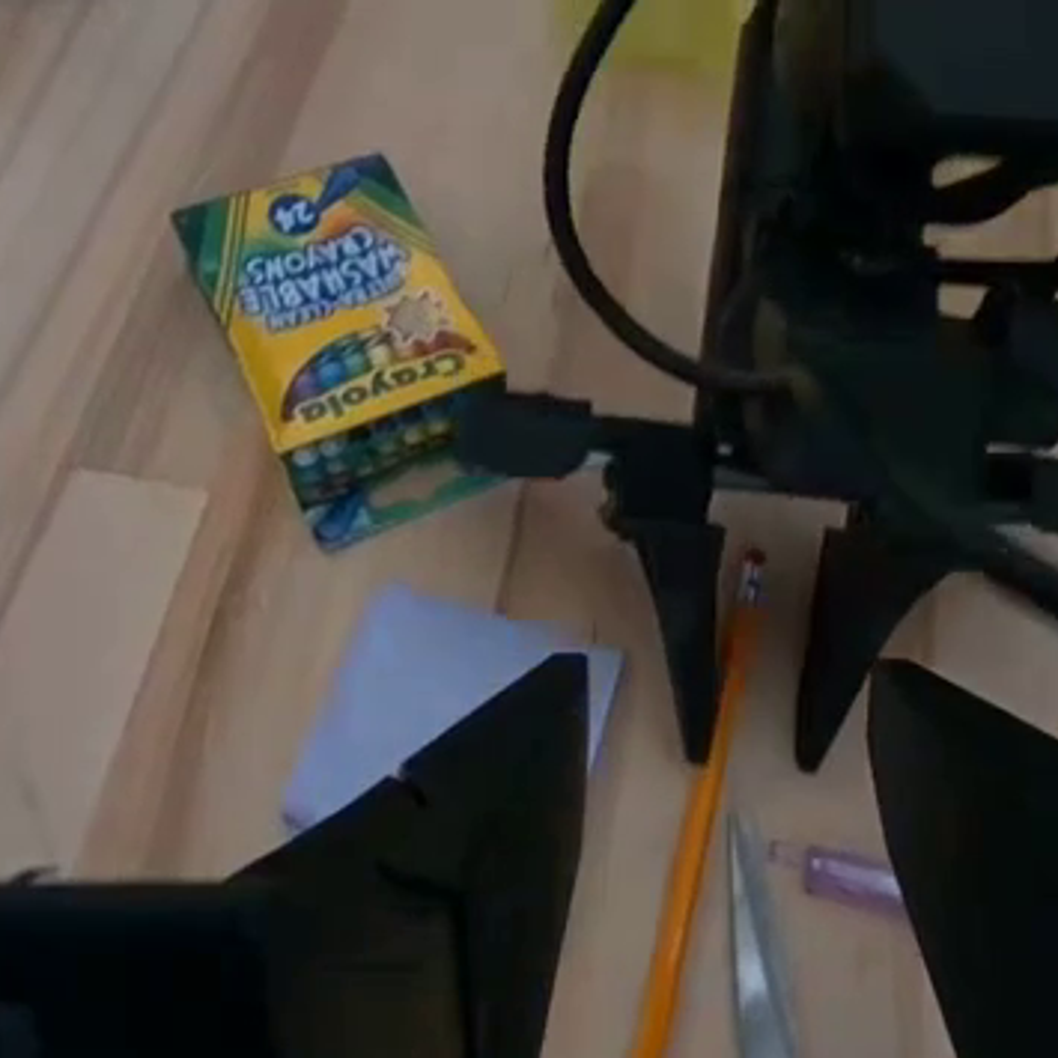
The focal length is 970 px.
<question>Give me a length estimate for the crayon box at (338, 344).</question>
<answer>0.121 meters</answer>
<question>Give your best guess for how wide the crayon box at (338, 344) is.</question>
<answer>0.071 meters</answer>
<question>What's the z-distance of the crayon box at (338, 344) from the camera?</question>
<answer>0.297 meters</answer>
